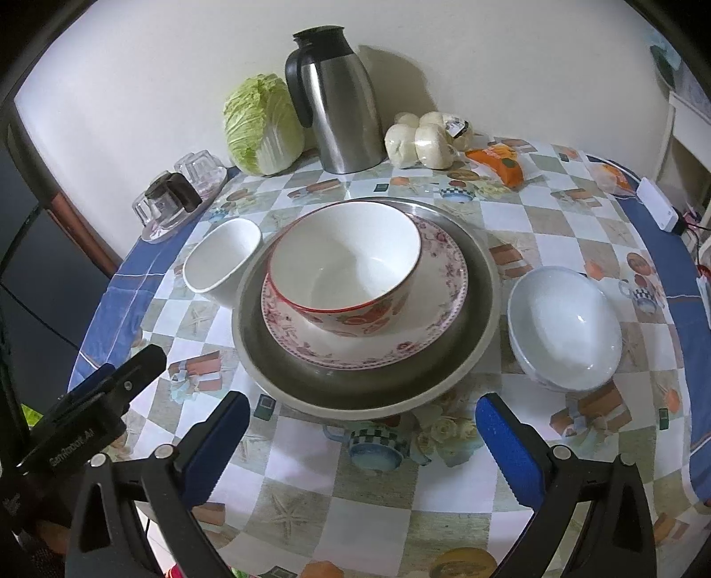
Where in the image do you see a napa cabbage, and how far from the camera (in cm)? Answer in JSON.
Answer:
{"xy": [263, 124], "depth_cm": 37.4}

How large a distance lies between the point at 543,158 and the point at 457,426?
506mm

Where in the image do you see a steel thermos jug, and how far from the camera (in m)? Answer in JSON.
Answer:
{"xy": [338, 101], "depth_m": 0.333}

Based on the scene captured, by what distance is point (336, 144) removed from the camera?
397mm

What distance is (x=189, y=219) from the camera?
0.480 meters

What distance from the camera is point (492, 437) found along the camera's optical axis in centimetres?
9.2

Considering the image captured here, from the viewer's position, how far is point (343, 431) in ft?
0.721

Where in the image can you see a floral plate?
(426,328)

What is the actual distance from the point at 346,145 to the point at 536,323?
392mm

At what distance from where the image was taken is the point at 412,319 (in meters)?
0.222

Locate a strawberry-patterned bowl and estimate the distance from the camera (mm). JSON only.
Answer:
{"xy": [344, 270], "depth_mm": 255}

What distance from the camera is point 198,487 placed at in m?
0.063

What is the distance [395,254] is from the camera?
232 mm

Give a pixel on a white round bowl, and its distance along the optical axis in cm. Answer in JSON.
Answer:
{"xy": [564, 327], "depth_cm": 20.7}

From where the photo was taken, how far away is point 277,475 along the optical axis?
0.206 m

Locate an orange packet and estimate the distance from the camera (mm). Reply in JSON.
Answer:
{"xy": [502, 165], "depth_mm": 324}

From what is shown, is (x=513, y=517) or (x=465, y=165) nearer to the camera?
(x=513, y=517)

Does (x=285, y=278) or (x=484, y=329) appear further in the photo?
(x=285, y=278)

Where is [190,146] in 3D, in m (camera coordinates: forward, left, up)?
(0.536, 0.462, 0.454)

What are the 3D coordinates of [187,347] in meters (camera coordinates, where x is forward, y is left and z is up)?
(0.304, 0.225, -0.045)

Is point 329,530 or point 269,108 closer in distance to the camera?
point 329,530

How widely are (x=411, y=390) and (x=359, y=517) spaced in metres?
0.119

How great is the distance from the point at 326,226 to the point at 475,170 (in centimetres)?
30.8
